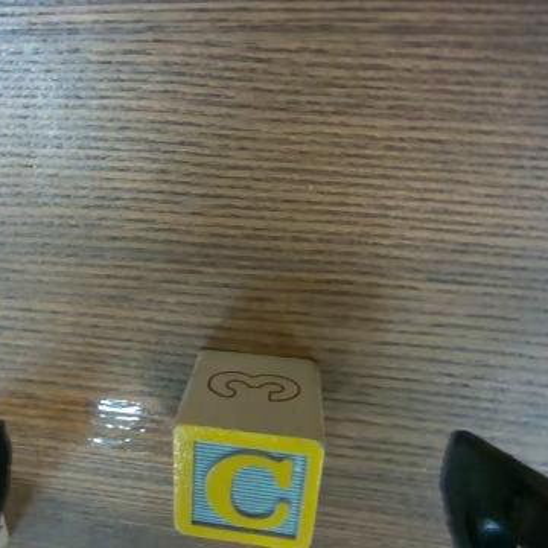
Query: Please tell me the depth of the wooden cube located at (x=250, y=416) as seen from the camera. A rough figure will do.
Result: 10cm
